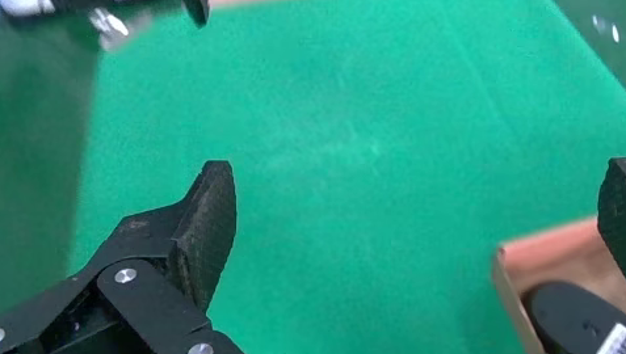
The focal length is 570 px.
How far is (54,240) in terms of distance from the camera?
1445 mm

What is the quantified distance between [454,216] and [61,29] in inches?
72.24

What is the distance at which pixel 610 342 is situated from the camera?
1.384 ft

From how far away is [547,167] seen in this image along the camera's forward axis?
0.549m

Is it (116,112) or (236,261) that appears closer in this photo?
(236,261)

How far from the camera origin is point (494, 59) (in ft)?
2.162

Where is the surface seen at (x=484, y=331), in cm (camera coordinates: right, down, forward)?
(13.9, 12.4, 45.3)

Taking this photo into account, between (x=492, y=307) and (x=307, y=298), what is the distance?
0.507ft

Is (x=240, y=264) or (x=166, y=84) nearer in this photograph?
(x=240, y=264)

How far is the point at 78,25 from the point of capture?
6.564ft

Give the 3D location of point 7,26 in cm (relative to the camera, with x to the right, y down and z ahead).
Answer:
(-102.0, -50.9, 203.4)

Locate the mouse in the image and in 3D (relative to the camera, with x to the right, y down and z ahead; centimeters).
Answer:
(584,320), at (21.4, 11.4, 43.3)

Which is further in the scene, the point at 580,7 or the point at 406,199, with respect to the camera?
the point at 580,7

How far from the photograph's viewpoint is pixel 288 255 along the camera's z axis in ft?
1.710

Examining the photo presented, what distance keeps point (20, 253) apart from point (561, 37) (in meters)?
1.289

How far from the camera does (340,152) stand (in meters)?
0.592

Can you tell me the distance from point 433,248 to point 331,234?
94 mm

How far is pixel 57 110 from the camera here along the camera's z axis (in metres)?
1.736
